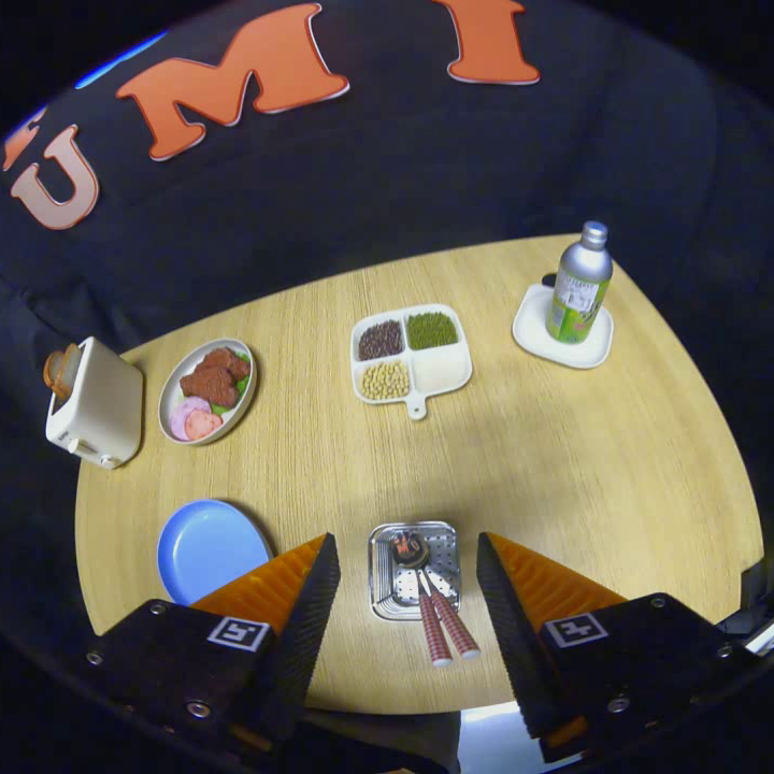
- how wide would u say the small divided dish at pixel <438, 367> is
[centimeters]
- 15.7 centimeters.
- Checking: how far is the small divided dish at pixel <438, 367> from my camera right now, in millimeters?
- 443 millimeters.
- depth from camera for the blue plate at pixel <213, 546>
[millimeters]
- 372 millimeters.
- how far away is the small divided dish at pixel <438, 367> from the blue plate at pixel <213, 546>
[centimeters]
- 40.1 centimeters.
